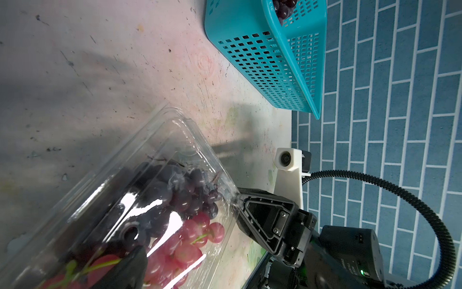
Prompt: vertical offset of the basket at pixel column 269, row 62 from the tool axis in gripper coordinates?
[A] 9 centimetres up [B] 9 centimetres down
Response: A

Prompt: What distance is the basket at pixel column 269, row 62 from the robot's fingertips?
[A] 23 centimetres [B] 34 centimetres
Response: A

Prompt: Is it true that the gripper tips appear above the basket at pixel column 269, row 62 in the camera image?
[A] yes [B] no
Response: B

